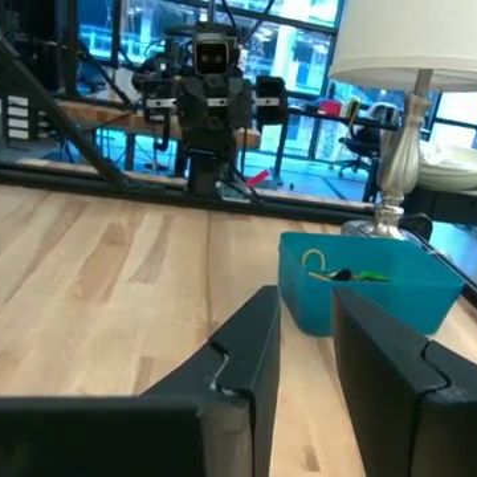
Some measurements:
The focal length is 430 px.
Tell me which way, left or right, the TCP should go for the small blue rectangular plastic bin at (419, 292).
right
How far does the arm still need to advance before the fingertips are even with the small blue rectangular plastic bin? [centimetres]
29.7cm
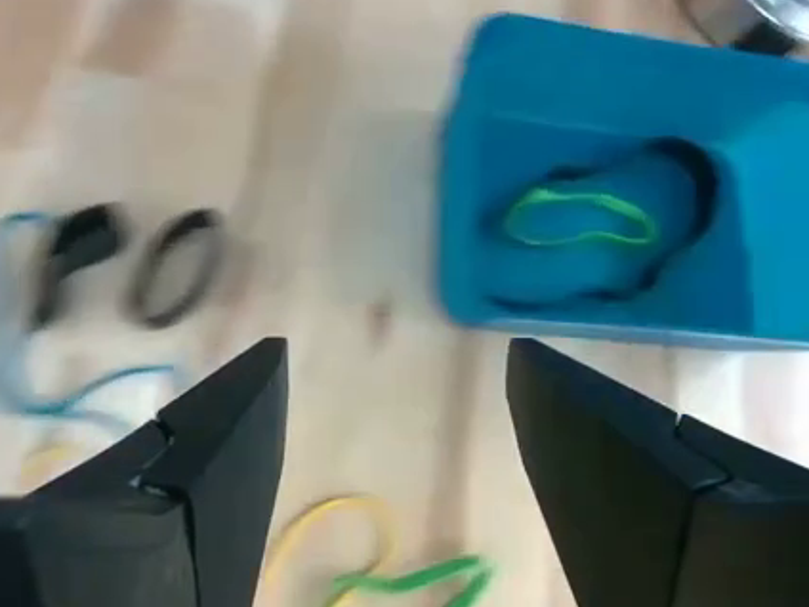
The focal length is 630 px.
Tell me which way, left or right, the TCP should go for the small blue rectangular plastic bin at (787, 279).
right
How far does the arm still need to advance before the fingertips are even with the small blue rectangular plastic bin? [centimetres]
18.0cm
